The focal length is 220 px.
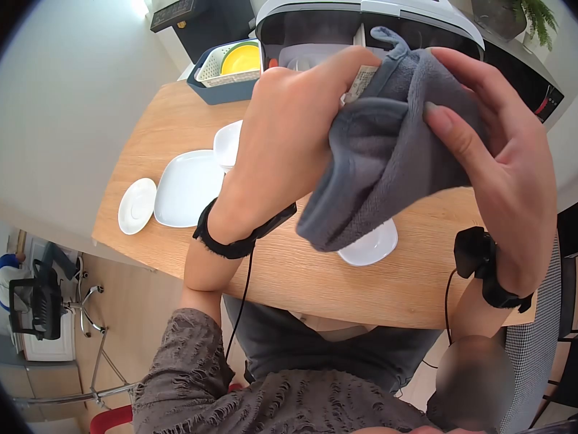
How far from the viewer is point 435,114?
0.322ft

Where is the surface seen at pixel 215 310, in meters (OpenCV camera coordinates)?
(-0.108, 0.136, 0.292)

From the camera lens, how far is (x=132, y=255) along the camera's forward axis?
17.02 inches

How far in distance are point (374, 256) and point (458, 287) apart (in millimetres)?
172

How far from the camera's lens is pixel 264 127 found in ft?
0.380

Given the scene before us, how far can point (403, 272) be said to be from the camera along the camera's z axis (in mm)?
323

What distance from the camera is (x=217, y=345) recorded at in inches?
9.49

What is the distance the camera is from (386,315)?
304 mm

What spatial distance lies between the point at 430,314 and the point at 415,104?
0.342 m

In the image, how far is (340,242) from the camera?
11.7 cm

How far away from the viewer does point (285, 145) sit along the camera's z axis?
0.378ft

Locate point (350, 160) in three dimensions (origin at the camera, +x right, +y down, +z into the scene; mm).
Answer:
(28, -26, 98)

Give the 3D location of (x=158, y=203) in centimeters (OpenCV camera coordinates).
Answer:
(-28.8, -3.1, 42.6)

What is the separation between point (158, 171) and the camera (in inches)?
19.40

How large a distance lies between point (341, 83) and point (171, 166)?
0.458 m
